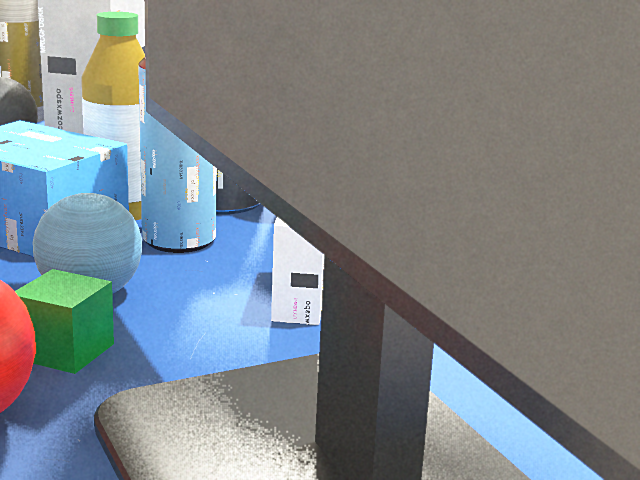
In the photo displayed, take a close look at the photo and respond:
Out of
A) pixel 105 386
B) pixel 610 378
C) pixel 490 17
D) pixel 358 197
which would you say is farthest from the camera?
pixel 105 386

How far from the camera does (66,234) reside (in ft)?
1.997

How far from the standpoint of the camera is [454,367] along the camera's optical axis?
58.4 centimetres

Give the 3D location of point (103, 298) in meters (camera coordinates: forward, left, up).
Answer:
(0.572, 0.121, -0.033)

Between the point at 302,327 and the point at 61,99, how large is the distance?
0.361 meters

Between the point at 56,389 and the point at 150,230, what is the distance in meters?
0.201

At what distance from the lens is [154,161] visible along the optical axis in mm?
701

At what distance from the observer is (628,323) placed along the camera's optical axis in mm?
266

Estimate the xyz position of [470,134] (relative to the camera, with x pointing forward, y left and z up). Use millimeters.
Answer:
(321, -47, 33)

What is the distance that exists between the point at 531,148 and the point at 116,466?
0.865ft

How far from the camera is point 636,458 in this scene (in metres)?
0.270

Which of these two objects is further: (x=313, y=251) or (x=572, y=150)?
(x=313, y=251)

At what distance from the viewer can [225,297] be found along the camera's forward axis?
2.162ft

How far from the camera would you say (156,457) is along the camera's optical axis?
468 mm

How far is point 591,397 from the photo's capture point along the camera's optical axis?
0.929 ft

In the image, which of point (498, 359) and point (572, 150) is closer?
point (572, 150)

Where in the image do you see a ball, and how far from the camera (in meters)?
(89,239), 0.609 meters

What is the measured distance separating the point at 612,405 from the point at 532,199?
0.204 ft
